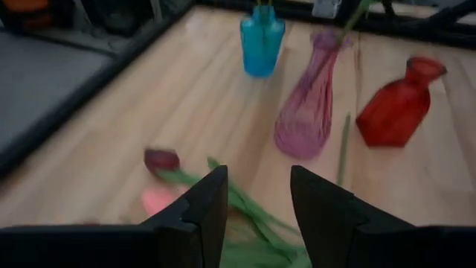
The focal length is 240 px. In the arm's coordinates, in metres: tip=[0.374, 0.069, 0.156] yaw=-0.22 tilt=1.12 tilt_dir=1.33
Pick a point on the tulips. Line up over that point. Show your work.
Tulips: pixel (161, 160)
Where the gripper would land: below the image
Error right in the image ~ -0.096 m
Error up in the image ~ 0.110 m
Image right, in the arm's axes = (cos(yaw), sin(yaw)) = (cos(-0.22), sin(-0.22)) = (0.976, -0.218)
Image up, in the arm's axes = (-sin(yaw), cos(yaw)) = (0.218, 0.976)
Move = error right * image right + error up * image up = -0.096 * (0.976, -0.218) + 0.110 * (0.218, 0.976) = (-0.070, 0.128) m
New position = tip + move = (0.374, 0.069) + (-0.070, 0.128) = (0.304, 0.197) m
Distance to move = sqrt((-0.070)**2 + 0.128**2) = 0.146 m
Lined up before the move (within 0.02 m)? 0.146 >= 0.02, so no
